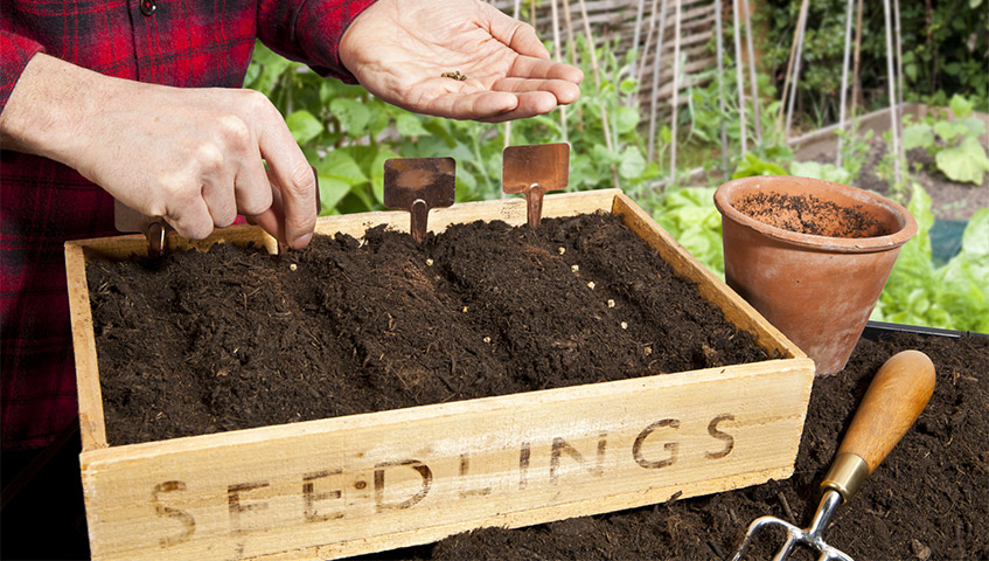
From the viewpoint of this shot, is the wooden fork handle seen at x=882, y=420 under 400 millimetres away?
no
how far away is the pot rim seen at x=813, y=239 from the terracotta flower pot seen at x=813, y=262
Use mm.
20 millimetres
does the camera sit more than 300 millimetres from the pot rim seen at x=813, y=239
yes
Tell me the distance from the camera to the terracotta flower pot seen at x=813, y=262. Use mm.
811 millimetres
